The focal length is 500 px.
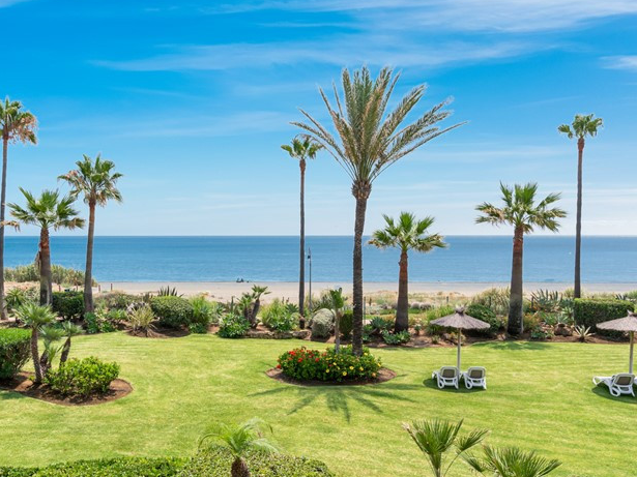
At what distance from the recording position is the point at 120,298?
3026 cm

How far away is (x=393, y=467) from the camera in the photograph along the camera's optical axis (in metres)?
9.59

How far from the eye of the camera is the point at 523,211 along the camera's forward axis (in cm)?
2423

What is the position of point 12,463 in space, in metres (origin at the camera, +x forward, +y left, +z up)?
(8.84, 5.92, -4.36)

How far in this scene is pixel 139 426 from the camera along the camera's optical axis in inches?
440

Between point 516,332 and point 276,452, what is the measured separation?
723 inches

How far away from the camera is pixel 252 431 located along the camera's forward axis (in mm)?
7376

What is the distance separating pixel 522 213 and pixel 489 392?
11.6 metres

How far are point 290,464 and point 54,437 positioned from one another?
18.8ft

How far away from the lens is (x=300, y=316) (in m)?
25.2

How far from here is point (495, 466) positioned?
519cm

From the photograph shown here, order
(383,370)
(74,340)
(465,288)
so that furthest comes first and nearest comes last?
(465,288)
(74,340)
(383,370)

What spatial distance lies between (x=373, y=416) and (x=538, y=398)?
5067 millimetres

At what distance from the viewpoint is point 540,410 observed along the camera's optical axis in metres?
13.6

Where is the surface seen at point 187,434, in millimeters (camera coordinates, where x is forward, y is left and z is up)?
(10922, 2986, -4477)

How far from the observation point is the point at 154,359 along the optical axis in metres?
17.2

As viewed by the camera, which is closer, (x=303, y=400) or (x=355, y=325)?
(x=303, y=400)

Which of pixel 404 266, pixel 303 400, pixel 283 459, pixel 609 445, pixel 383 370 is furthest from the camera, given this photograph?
pixel 404 266

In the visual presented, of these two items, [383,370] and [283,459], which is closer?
[283,459]

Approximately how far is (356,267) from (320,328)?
520 cm

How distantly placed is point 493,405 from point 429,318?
11002 mm

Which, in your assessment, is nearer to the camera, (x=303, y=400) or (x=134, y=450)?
(x=134, y=450)

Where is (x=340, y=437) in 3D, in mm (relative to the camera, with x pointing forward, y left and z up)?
(11060, -453, -4443)
